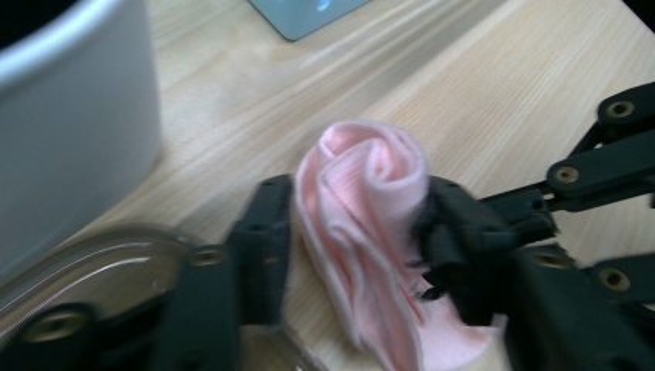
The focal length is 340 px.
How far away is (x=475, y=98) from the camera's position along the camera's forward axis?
0.601 feet

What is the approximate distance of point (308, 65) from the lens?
15.4 cm

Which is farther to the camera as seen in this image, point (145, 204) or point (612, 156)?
point (145, 204)

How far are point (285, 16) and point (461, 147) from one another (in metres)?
0.104

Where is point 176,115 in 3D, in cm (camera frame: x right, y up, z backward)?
(-5.7, 2.7, -12.6)

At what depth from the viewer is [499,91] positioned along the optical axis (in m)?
0.192

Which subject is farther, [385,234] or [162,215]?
[162,215]

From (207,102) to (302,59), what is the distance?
0.160 ft

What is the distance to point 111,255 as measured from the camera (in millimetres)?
104

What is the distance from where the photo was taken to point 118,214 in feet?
0.357

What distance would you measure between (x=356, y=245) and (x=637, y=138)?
0.081m

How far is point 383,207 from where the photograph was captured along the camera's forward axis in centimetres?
9.1

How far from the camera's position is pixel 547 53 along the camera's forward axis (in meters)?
0.221

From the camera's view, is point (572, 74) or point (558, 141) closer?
point (558, 141)

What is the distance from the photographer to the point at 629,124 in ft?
0.304

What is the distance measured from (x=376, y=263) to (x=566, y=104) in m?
0.193

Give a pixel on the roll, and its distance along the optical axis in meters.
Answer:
(363, 192), 0.094 meters

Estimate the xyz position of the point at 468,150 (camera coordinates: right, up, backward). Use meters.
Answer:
(0.071, 0.018, -0.169)
